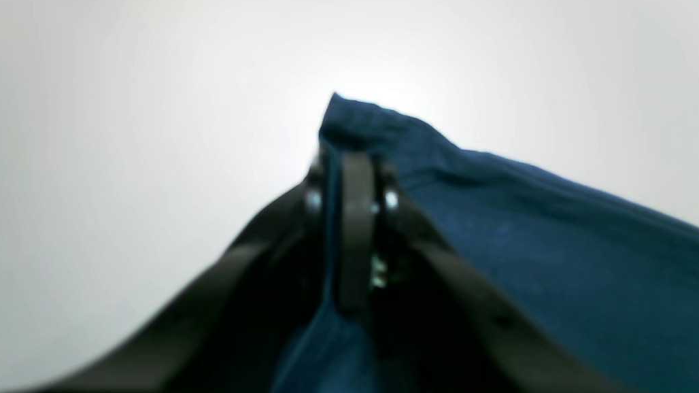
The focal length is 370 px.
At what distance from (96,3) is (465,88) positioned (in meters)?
0.16

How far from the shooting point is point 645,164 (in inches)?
5.77

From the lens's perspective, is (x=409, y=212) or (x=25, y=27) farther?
(x=25, y=27)

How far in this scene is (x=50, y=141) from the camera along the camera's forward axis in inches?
5.67

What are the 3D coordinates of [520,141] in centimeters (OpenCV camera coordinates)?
(6.8, -2.2, 14.9)

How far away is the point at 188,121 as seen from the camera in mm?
148

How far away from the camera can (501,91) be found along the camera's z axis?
0.15m

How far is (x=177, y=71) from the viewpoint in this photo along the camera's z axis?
0.502 feet

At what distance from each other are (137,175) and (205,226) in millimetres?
35

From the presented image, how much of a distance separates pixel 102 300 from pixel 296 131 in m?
0.09

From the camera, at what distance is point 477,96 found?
0.15m

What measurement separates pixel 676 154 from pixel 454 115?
3.47 inches

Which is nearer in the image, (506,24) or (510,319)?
(510,319)

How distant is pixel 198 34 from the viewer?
0.16 metres

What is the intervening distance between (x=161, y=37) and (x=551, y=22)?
16.8 centimetres

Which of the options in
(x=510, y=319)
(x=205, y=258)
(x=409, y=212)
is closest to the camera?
(x=510, y=319)

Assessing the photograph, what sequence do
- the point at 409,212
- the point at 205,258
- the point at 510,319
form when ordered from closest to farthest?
the point at 510,319
the point at 409,212
the point at 205,258

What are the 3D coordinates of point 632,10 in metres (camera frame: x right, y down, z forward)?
(0.124, -0.081, 0.164)

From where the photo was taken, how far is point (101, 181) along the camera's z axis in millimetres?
140

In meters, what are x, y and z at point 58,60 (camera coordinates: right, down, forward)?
(-0.123, -0.057, 0.152)

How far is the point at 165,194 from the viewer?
14.0cm

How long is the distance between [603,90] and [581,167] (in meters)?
0.04

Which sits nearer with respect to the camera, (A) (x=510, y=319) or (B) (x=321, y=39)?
(A) (x=510, y=319)
